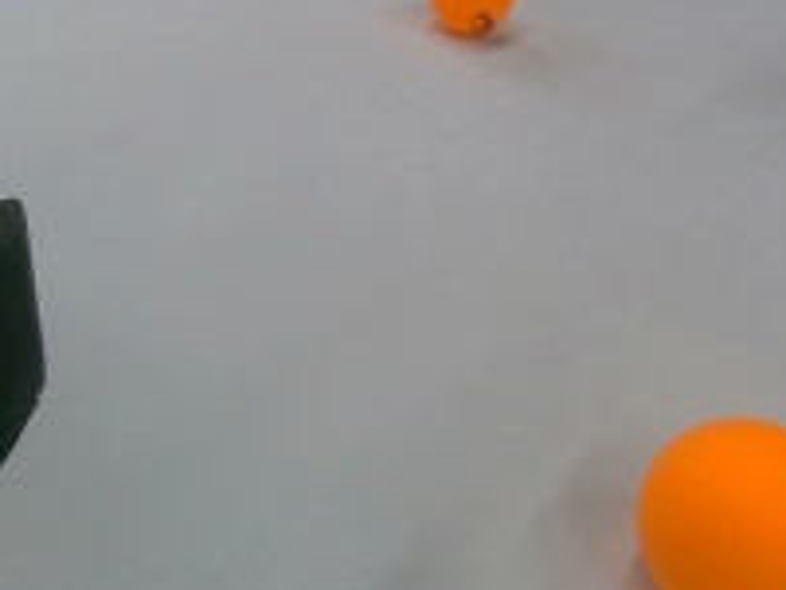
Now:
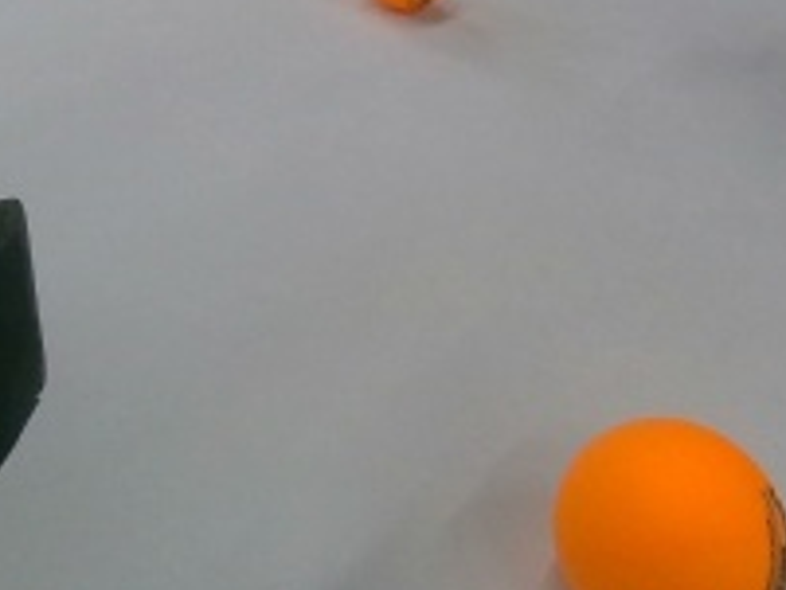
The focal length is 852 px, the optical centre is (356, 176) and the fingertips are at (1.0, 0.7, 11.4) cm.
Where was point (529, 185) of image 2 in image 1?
[595, 203]
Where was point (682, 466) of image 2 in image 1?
[765, 462]
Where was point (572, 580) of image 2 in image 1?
[657, 573]
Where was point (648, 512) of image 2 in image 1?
[733, 505]
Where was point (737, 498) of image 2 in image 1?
out of view
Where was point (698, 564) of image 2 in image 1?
[782, 555]
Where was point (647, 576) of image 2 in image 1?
[732, 566]
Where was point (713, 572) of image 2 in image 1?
out of view
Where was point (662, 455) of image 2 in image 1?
[744, 453]
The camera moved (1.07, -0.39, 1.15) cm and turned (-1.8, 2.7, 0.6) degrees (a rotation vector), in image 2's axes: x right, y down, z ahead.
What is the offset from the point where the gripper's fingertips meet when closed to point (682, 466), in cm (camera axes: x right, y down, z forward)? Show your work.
Match in image 1: (765, 462)
Lens distortion: small
Without the rotation = (765, 462) rotated by (1.8, -2.7, -0.6) degrees = (716, 423)
Disparity in y = 423 − 466 = -43 px
Pixels from centre = 423 − 176 = 247 px
Depth = (focal length × move down − pixels from centre × move ahead) / disparity = (852 × (-0.39) − 247 × 1.15) / (-43) = (-332.28 − 284.05) / (-43) = -616.33 / (-43) = 14.3 cm
Right of the camera = (x − centre x) × depth / focal length = (682 − 356) × 14.3 / 852 = 5.5 cm
Down from the camera = (y − centre y) × depth / focal length = (466 − 176) × 14.3 / 852 = 4.9 cm
Offset = (right, down, depth) − fingertips = (5.5, 4.9, 14.3) − (1.0, 0.7, 11.4) = (4.5, 4.2, 2.9) cm
Between the fingers? no
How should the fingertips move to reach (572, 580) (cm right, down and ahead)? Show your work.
Match in image 1: (657, 573)
Lens distortion: small
Without the rotation = (657, 573) rotated by (1.8, -2.7, -0.6) degrees = (613, 532)
Disparity in y = 532 − 580 = -48 px
Pixels from centre = 532 − 176 = 356 px
Depth = (focal length × move down − pixels from centre × move ahead) / disparity = (852 × (-0.39) − 356 × 1.15) / (-48) = (-332.28 − 409.4) / (-48) = -741.68 / (-48) = 15.5 cm
Right of the camera = (x − centre x) × depth / focal length = (572 − 356) × 15.5 / 852 = 3.9 cm
Down from the camera = (y − centre y) × depth / focal length = (580 − 176) × 15.5 / 852 = 7.3 cm
Offset = (right, down, depth) − fingertips = (3.9, 7.3, 15.5) − (1.0, 0.7, 11.4) = (2.9, 6.6, 4.1) cm
Between the fingers? no
